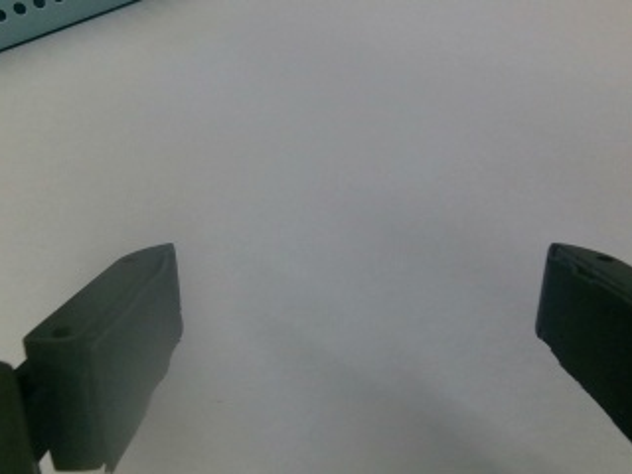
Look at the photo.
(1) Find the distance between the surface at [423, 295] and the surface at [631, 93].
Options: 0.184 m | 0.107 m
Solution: 0.184 m
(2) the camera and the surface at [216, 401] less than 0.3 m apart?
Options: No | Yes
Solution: Yes
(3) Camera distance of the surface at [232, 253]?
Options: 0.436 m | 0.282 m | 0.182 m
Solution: 0.182 m
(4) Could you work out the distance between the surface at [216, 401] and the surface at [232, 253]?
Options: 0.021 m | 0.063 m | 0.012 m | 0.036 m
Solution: 0.063 m
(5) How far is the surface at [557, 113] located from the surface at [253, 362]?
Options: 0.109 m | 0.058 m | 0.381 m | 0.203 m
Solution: 0.203 m
